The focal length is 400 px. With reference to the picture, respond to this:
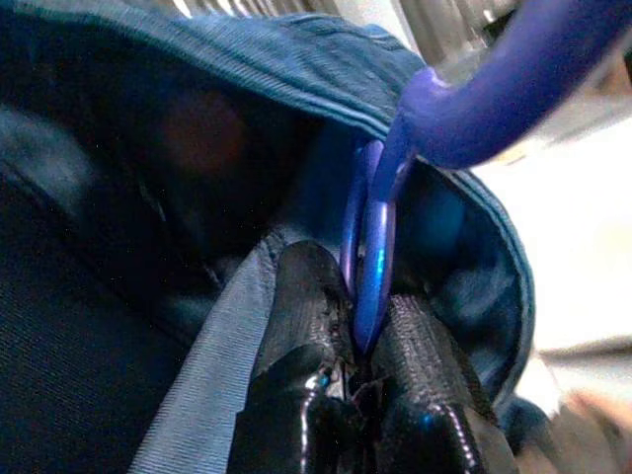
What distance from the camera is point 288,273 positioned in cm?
7.4

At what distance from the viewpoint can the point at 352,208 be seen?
81 mm

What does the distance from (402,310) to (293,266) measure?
2.1cm

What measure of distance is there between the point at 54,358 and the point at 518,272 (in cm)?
14.5

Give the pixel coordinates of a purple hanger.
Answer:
[371, 246]

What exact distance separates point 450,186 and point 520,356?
4.7 centimetres

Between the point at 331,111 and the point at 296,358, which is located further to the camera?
the point at 331,111

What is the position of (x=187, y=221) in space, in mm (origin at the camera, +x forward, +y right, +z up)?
(160, -50, 4)

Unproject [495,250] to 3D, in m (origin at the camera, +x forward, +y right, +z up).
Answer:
(0.091, 0.042, -0.004)

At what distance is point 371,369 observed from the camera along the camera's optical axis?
0.210ft

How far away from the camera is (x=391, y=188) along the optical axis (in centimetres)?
6.5

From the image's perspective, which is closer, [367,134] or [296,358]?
[296,358]

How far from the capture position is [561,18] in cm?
4.6

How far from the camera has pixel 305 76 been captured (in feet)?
0.29

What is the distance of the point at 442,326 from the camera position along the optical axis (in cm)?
6.8

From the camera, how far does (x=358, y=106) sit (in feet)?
0.28
